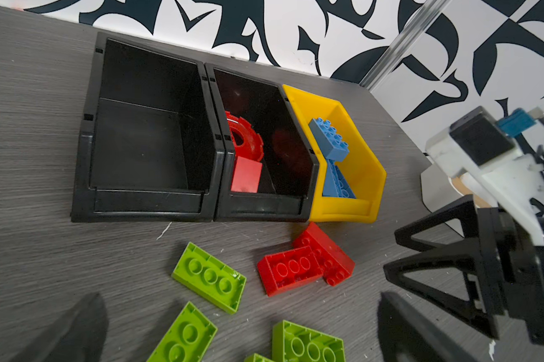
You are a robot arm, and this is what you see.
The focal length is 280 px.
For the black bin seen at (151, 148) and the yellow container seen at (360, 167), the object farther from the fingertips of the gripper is the yellow container.
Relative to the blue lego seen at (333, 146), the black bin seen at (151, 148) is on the left in the image.
